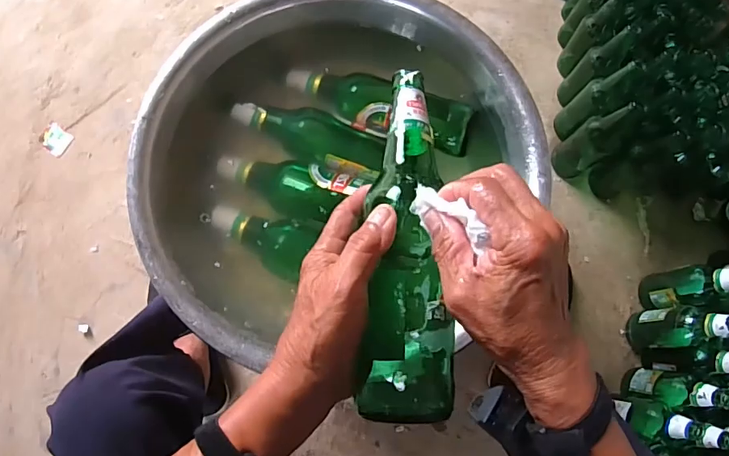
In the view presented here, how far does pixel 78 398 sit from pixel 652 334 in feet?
2.874

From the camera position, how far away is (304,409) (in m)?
0.302

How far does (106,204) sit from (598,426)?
824 millimetres

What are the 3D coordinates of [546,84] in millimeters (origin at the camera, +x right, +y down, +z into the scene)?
(364, -285, 919)

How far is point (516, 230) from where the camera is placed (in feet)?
0.884

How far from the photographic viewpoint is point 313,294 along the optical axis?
306 millimetres

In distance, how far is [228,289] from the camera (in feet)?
1.746

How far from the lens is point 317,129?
593 millimetres

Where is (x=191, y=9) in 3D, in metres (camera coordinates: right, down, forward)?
(-0.338, -0.438, 0.878)

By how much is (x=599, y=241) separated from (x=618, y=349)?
20.5cm

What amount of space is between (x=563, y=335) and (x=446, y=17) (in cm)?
41.1

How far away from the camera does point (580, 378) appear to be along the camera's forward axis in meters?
0.281

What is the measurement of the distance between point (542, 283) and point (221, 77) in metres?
0.476

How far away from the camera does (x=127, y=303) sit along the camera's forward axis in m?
0.773

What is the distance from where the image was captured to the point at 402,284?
1.032ft

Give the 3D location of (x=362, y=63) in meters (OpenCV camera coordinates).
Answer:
(-0.002, -0.216, 0.631)

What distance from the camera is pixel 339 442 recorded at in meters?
0.753
